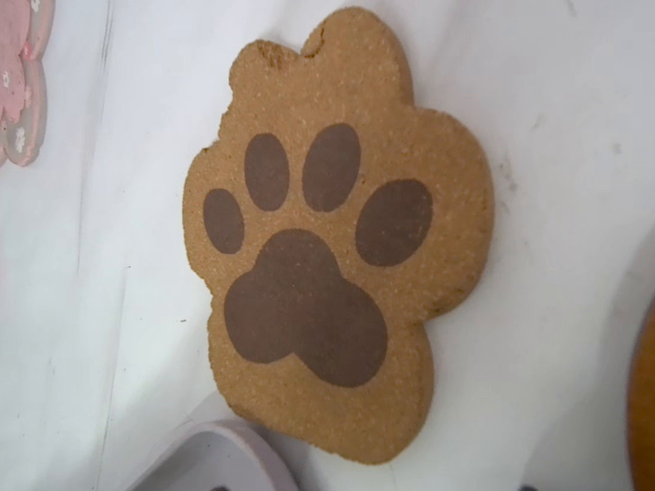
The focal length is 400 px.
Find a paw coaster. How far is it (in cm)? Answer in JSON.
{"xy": [337, 239], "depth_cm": 11.8}
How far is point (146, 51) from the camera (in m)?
0.172
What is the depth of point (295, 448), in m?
0.142
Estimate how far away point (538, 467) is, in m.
0.096
